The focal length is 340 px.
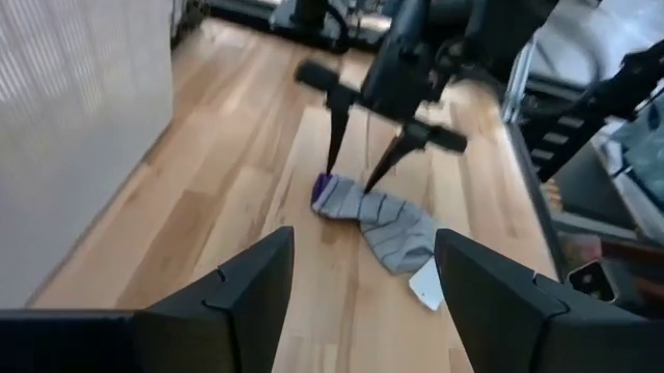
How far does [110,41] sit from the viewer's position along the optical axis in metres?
0.24

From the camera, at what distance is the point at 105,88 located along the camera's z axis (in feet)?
0.83

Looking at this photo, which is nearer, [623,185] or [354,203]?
[354,203]

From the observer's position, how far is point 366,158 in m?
0.43

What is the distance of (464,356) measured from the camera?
0.919ft

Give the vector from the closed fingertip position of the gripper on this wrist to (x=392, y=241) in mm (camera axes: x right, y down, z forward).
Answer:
(48, 33, 223)

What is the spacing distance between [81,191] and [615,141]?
2916mm

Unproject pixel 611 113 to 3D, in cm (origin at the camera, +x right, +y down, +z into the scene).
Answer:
(52.7, -14.4, 63.0)

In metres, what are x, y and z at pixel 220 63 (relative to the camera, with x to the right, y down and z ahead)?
(-0.170, -0.188, 0.500)

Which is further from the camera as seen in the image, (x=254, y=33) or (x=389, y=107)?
(x=254, y=33)

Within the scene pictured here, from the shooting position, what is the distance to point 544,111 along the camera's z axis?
2.110 feet

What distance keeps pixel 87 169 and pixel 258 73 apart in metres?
0.30

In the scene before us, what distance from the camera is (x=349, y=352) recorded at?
0.869 feet

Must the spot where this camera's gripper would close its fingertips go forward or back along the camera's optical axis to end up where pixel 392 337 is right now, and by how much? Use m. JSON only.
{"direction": "forward", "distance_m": 0.170}

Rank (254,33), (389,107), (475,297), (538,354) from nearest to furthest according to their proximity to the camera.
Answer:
(538,354) < (475,297) < (389,107) < (254,33)

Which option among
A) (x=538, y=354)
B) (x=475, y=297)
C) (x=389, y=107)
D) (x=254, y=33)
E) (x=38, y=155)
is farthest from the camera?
(x=254, y=33)

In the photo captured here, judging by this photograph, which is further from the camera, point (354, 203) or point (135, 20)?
point (354, 203)

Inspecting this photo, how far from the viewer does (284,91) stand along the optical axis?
48.8 centimetres

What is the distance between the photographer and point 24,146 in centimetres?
19.6

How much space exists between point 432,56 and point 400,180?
0.16m

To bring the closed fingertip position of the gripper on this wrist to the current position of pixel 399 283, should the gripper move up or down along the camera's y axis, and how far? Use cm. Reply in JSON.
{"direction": "down", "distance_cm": 6.9}

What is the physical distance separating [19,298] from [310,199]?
9.57 inches

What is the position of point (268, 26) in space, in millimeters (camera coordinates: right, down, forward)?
(-117, -288, 590)

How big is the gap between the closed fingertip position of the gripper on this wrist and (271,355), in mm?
43

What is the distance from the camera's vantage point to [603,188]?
202.7cm

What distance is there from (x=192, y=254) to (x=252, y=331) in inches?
9.82

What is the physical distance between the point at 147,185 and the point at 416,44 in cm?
28.9
